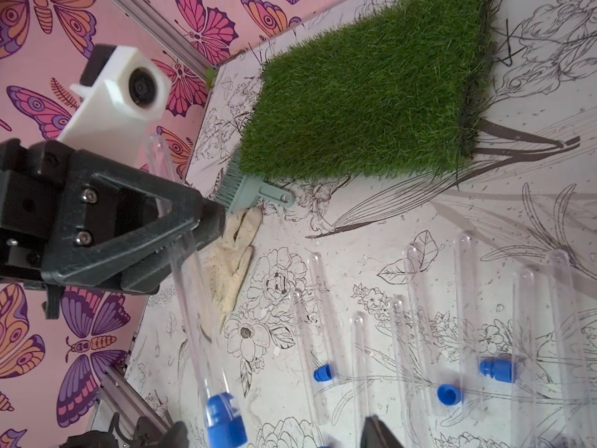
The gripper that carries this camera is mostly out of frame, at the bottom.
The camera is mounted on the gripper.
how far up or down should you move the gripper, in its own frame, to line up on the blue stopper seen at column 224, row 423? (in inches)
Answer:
Move 0.9 inches down.
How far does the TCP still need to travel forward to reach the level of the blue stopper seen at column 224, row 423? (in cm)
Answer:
2.3 centimetres ahead.
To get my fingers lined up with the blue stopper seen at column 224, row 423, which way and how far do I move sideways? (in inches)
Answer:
Something like 0.9 inches to the left.
